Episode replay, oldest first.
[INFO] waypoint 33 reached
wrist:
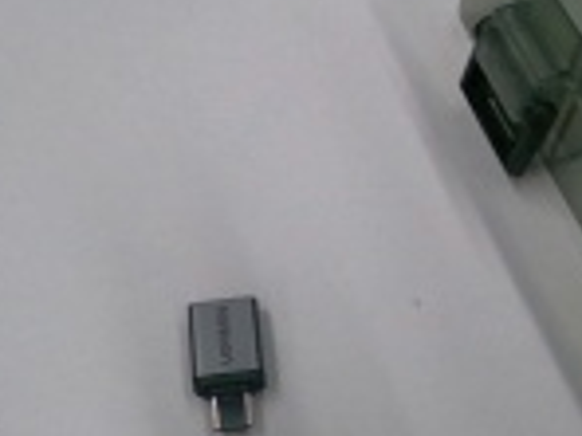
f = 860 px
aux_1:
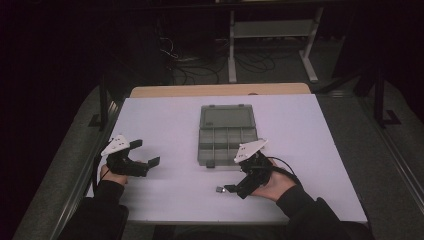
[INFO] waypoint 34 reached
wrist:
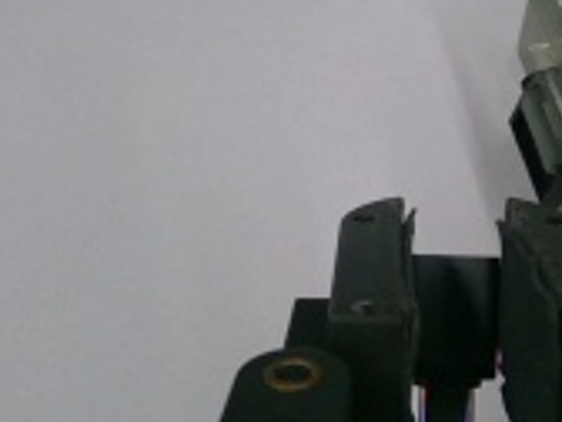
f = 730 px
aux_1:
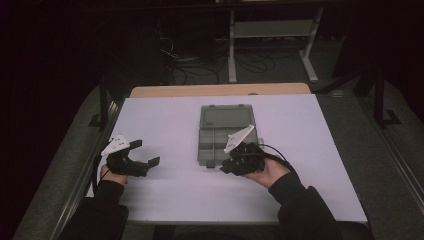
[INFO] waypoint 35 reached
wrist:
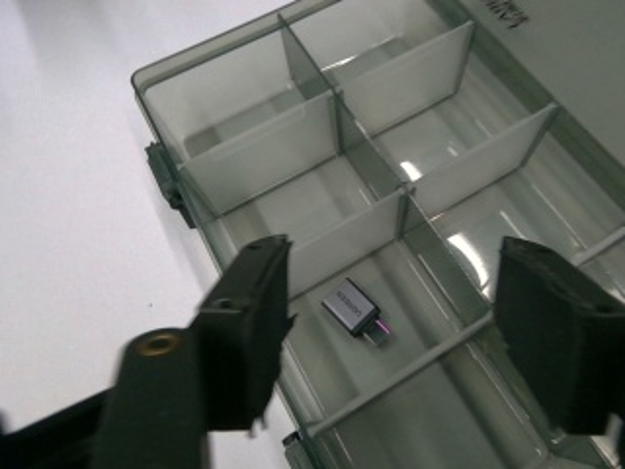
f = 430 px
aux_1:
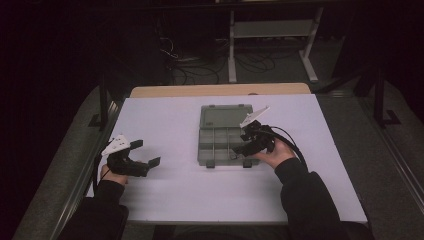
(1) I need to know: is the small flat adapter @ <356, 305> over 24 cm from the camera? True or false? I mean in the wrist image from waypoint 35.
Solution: False.
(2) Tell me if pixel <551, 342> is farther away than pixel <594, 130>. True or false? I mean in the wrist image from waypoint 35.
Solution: False.
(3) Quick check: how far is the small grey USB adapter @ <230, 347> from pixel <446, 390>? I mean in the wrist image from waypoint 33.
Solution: 4.5 cm
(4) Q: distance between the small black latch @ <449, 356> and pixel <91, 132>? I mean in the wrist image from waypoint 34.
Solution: About 15.3 cm.
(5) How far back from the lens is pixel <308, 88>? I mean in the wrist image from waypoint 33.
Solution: 21.0 cm or so.
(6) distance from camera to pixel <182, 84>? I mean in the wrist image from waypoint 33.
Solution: Pixel <182, 84> sits about 21.2 cm away.
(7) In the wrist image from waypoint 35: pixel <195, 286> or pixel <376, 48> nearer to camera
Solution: Pixel <195, 286> is closer to the camera.
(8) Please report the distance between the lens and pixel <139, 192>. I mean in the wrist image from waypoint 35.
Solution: 20.1 cm from the camera.
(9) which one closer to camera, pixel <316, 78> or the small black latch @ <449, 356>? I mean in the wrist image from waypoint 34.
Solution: The small black latch @ <449, 356> sits closer.
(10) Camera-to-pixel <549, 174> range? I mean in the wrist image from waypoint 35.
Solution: Roughly 17.5 cm from the viewpoint.
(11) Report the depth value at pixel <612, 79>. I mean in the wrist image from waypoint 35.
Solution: Approximately 18.9 cm.
